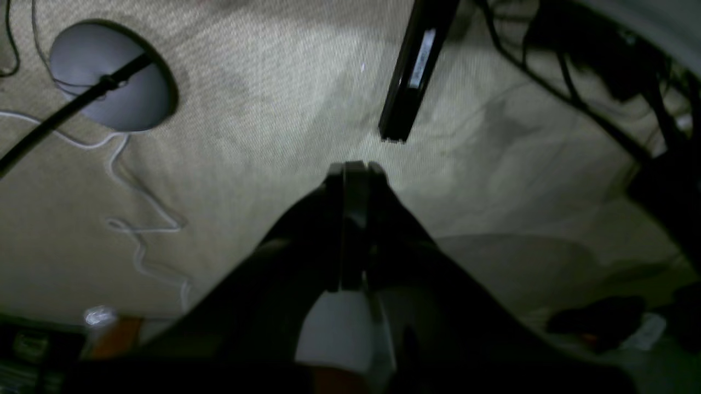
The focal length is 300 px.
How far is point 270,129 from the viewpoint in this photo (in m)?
0.22

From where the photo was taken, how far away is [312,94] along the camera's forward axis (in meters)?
0.20

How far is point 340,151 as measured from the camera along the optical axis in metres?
0.23

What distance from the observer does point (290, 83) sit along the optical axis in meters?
0.20

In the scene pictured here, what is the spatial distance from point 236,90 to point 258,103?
1.6 centimetres

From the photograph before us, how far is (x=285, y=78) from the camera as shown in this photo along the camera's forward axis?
0.19 meters

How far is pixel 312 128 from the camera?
0.22 metres

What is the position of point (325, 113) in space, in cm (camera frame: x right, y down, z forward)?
(-2.2, -6.1, 21.1)

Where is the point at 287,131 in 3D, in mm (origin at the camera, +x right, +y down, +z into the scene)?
(-51, -51, 221)

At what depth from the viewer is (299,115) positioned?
21.2 cm

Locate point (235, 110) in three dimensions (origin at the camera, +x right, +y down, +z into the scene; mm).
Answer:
(-85, -63, 209)

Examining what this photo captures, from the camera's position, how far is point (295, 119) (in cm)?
21.5

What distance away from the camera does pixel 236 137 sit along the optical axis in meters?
0.23

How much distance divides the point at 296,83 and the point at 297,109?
1.9 centimetres
